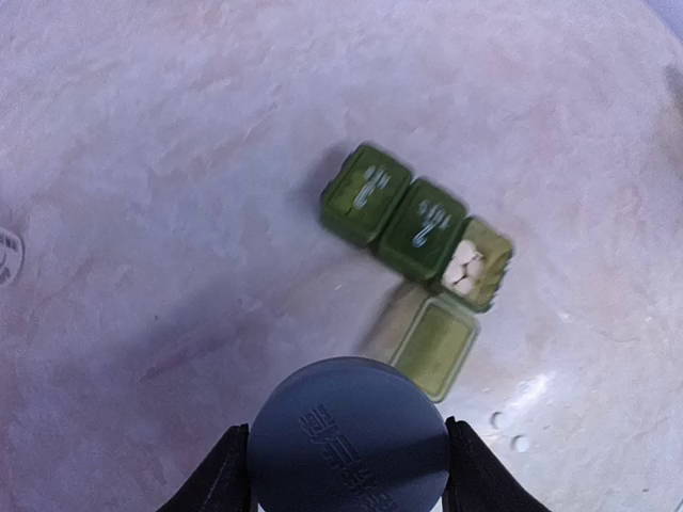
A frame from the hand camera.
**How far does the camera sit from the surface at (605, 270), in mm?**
192mm.

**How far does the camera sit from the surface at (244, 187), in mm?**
180mm.

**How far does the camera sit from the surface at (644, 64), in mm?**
266mm.

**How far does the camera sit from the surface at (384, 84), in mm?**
207mm.

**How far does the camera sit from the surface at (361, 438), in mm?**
81mm.

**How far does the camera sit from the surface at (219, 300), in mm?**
165mm.

